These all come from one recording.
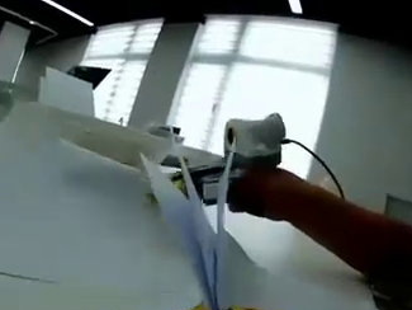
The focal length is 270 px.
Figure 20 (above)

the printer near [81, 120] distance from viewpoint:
50 centimetres
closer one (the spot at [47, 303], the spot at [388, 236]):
the spot at [47, 303]
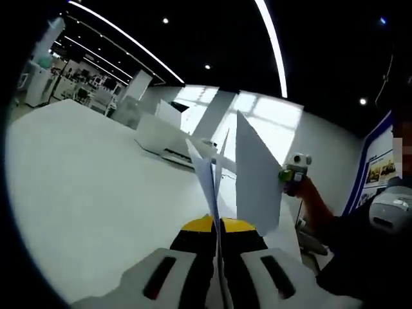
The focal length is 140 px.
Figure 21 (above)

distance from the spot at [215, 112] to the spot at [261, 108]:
116 centimetres
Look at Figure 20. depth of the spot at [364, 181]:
224 centimetres
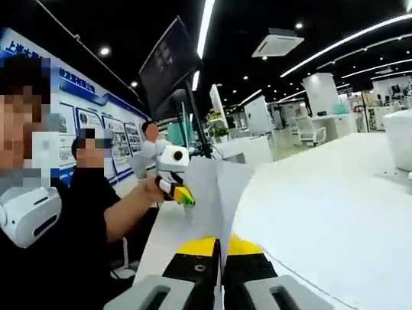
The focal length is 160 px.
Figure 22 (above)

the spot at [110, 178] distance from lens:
218 centimetres
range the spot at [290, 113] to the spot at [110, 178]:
519 centimetres
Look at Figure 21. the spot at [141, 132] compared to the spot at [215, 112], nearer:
the spot at [141, 132]
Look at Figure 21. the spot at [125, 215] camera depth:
13 centimetres
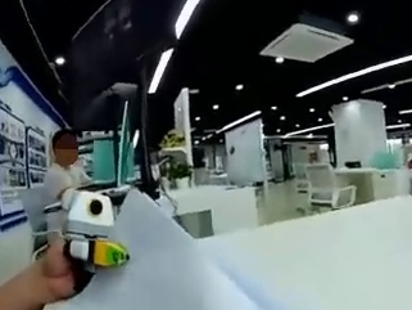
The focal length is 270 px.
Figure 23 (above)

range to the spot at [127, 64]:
82 centimetres
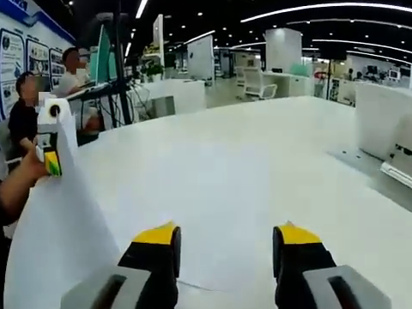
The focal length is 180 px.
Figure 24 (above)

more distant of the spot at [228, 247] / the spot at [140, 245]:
the spot at [228, 247]
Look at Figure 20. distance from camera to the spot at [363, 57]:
240 centimetres
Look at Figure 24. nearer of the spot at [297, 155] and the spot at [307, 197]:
the spot at [307, 197]
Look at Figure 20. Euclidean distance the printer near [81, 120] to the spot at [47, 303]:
42 centimetres
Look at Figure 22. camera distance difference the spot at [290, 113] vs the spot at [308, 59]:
136 centimetres
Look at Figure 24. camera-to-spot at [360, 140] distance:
27 centimetres
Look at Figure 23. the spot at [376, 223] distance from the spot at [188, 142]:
321 centimetres
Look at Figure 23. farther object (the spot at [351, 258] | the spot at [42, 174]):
the spot at [42, 174]
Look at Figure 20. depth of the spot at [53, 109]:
45 centimetres
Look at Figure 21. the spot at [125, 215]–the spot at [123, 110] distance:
128 centimetres
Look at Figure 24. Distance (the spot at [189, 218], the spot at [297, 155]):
22 centimetres
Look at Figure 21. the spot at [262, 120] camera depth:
287 centimetres
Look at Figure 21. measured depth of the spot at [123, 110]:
103 centimetres
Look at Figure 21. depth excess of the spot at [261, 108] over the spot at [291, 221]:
235 centimetres
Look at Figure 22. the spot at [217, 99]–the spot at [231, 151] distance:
193 centimetres
